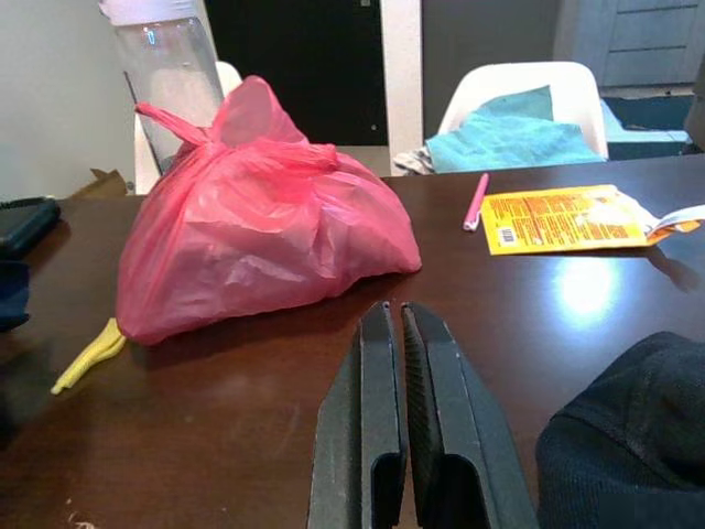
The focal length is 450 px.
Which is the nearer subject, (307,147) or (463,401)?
(463,401)

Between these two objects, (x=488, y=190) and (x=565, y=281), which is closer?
(x=565, y=281)

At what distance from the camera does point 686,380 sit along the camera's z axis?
17.1 cm

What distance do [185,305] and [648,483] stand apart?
252mm

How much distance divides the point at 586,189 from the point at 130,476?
0.433 metres

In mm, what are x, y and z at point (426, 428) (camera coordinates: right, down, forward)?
(12, 28, 73)

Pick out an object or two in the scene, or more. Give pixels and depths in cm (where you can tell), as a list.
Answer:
- clear plastic bottle [166,66]
- orange printed packet [562,218]: 38.7 cm
- tied pink plastic bag [259,220]: 27.7 cm
- pink pen [474,201]: 43.4 cm

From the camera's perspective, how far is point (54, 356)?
1.050 ft

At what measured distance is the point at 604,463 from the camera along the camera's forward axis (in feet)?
0.569

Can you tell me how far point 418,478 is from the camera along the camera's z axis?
0.248 feet

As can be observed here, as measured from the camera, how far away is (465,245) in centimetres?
37.5

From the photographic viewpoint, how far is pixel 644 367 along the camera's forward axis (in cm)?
18.6

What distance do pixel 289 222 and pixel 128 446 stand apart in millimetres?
157

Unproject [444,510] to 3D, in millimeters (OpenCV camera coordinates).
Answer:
(14, 40, 70)

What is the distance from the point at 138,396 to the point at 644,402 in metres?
0.274

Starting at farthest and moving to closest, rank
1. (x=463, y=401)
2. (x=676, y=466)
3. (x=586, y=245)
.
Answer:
(x=586, y=245), (x=676, y=466), (x=463, y=401)

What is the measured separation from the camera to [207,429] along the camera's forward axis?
24.8cm

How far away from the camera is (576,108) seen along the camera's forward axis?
0.849 m
